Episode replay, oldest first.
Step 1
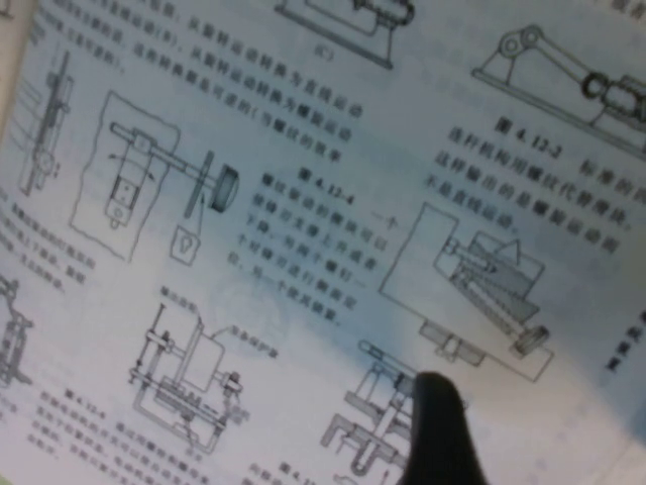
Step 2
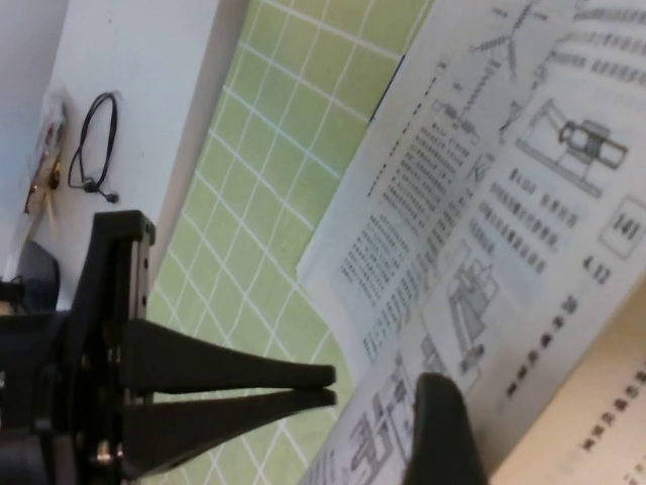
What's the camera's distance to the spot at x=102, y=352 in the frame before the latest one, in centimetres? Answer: Around 16.2cm.
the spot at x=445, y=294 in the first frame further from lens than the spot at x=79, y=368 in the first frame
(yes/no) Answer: No.
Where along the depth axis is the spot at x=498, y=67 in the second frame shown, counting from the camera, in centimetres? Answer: Around 29.5cm.
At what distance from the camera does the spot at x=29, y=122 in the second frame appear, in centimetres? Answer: Around 116.8cm.
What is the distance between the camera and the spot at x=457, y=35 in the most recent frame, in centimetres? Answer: Around 33.3cm.
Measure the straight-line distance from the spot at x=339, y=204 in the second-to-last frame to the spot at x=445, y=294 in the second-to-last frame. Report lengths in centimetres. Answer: Around 3.0cm.
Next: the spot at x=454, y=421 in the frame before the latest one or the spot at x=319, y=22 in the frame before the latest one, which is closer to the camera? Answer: The spot at x=454, y=421 in the frame before the latest one.
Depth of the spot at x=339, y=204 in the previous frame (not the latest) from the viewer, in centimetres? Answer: Around 13.4cm.
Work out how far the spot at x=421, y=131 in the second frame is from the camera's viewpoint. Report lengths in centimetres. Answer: Around 33.7cm.
